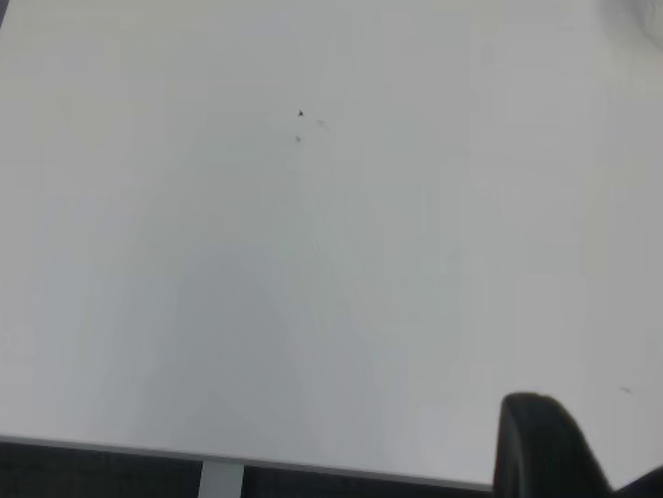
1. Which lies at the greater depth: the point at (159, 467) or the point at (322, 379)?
the point at (159, 467)
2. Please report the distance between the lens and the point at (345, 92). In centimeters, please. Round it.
~57 centimeters
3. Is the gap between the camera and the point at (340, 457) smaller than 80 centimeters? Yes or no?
yes
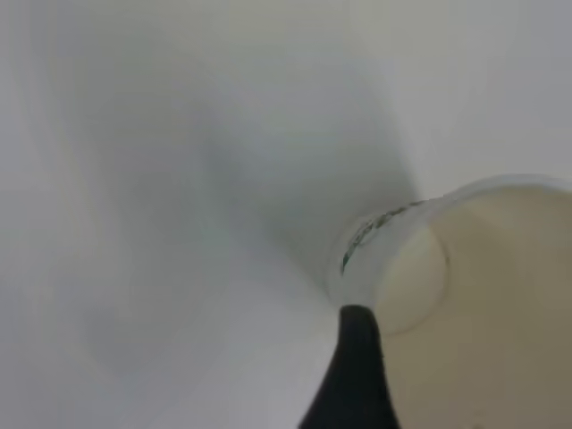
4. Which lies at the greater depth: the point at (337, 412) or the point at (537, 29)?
the point at (537, 29)
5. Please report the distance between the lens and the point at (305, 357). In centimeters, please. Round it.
~28 centimeters
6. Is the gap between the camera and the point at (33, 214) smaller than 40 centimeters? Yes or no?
yes
